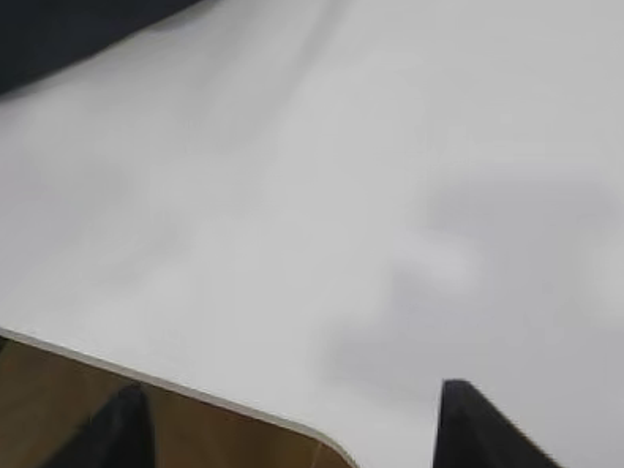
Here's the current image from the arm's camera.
Q1. wrist view, how much up or down to line the jaws with the bag at [5, 2] in metres?
A1. up: 0.026

Q2. How far from the camera would you say the bag at [5, 2] is in metres? Number only.
A2. 0.485

Q3. What's the left-right separation from the fingertips to the bag at [5, 2] in metres?
A3. left: 0.167

